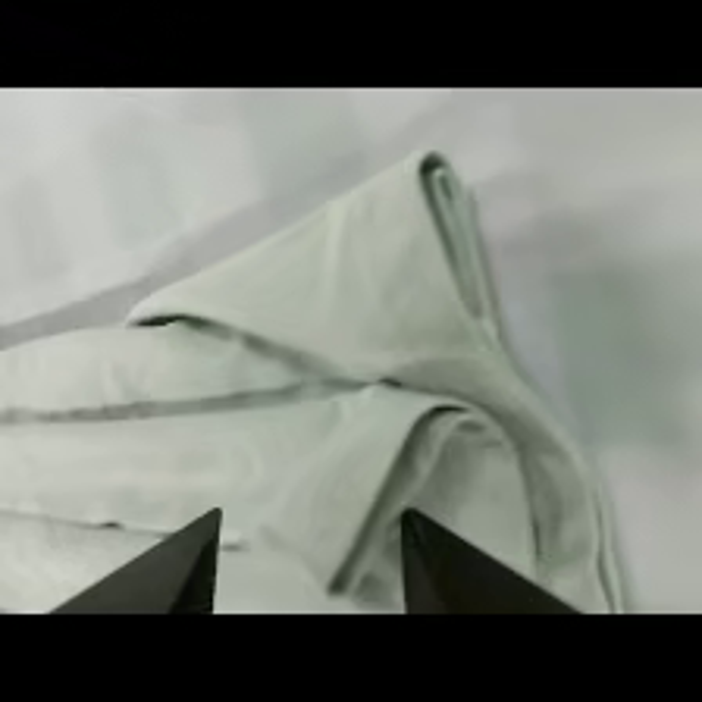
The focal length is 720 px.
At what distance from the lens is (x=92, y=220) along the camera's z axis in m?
0.286

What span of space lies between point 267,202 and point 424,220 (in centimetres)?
5.9

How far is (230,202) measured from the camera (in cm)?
23.1

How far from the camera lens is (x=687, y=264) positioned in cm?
14.6

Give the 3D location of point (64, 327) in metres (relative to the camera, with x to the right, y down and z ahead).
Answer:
(-0.109, -0.028, 0.326)

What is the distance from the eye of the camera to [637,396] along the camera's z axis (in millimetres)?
160

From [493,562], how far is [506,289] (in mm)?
65

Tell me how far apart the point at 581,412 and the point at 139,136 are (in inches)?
6.90

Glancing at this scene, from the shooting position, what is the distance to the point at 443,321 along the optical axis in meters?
0.186

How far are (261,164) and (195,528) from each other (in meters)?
0.111

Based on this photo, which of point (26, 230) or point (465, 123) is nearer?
point (465, 123)

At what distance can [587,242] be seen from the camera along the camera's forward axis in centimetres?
15.7

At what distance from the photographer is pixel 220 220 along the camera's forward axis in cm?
23.6

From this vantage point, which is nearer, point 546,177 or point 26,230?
point 546,177

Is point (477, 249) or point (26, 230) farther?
point (26, 230)

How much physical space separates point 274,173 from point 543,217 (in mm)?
85

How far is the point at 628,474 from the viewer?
0.167 metres

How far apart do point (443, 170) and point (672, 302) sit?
6.1 centimetres

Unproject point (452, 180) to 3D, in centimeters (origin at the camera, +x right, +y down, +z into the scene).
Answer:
(3.6, -5.1, 17.5)

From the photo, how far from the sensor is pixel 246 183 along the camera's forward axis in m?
0.224

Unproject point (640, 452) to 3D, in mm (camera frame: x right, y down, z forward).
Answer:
(77, 14, 165)
